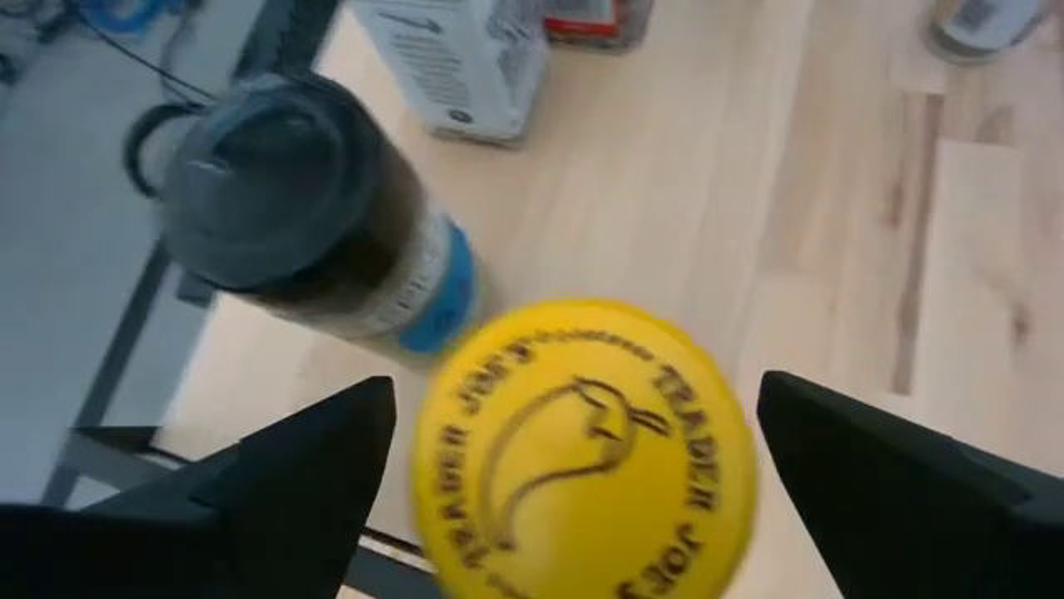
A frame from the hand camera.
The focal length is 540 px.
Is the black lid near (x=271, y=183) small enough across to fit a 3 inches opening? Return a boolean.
true
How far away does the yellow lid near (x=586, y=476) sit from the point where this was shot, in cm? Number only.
7.0
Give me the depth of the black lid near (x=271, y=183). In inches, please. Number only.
3.7
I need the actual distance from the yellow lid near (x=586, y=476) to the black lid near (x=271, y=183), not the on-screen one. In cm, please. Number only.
7.3
